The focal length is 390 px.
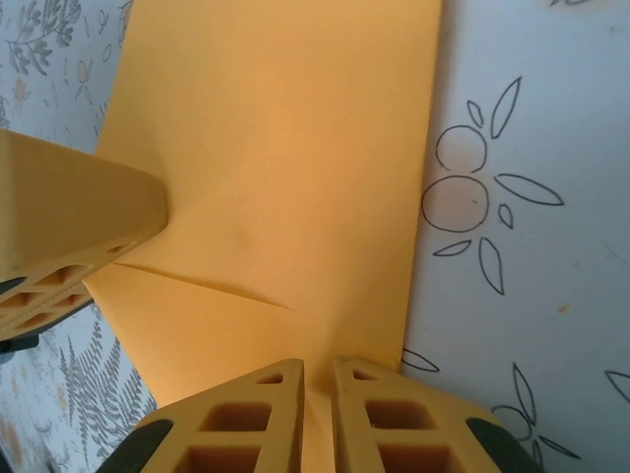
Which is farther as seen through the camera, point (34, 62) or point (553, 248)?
point (34, 62)

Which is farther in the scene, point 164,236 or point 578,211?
point 164,236

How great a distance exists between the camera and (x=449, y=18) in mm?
70

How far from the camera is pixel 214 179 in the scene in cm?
11.1

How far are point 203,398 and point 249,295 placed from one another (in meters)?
0.038

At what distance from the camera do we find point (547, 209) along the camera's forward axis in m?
0.063

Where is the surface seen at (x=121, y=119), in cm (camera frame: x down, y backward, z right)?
(-4.2, -14.1, -7.1)

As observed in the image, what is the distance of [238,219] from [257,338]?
3.3 centimetres

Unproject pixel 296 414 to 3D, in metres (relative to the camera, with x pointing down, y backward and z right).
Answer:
(0.032, -0.069, -0.003)

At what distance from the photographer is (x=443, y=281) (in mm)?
76

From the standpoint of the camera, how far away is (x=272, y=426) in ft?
0.207

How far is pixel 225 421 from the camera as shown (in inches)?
2.87

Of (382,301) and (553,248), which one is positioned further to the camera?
(382,301)

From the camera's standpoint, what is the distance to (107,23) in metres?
0.150

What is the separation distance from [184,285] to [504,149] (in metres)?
0.096

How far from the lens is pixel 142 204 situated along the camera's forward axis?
0.108m

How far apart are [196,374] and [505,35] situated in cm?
11.7

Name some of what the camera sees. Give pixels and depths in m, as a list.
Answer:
- paper (285, 148): 0.095 m
